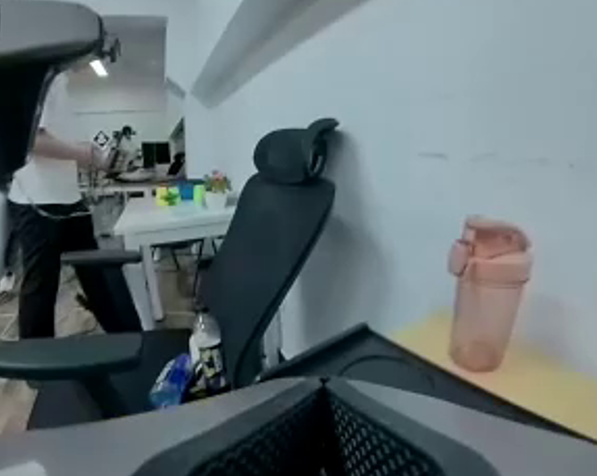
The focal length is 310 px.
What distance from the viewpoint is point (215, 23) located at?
1.198 meters

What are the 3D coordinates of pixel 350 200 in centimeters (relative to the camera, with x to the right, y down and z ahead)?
(12.4, -9.0, 73.9)

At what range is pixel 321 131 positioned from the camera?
66.8 centimetres

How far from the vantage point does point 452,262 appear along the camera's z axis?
30.7cm

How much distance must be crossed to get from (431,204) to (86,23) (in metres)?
0.514

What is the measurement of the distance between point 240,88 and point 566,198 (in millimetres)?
1467

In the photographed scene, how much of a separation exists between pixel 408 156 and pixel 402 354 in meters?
0.392

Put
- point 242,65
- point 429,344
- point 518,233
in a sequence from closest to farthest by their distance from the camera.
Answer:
point 518,233 → point 429,344 → point 242,65

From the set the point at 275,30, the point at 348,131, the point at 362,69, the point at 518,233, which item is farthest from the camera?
the point at 275,30

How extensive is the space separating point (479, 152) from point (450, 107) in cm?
9.1

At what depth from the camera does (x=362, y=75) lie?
2.018ft

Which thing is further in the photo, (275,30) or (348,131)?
(275,30)

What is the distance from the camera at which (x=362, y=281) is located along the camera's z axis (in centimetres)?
74.0

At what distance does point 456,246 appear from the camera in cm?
30.1

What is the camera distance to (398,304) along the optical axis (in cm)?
63.4

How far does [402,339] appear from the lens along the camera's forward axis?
1.336 ft

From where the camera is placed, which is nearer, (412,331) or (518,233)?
(518,233)

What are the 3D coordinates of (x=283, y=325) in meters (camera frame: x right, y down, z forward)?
(-0.067, 0.382, 1.351)

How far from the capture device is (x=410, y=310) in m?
0.600

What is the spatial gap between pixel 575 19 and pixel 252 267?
2.327ft

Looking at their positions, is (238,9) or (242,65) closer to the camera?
(238,9)

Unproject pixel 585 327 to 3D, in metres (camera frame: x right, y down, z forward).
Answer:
(0.354, 0.116, 0.293)

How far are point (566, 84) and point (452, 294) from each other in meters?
0.363
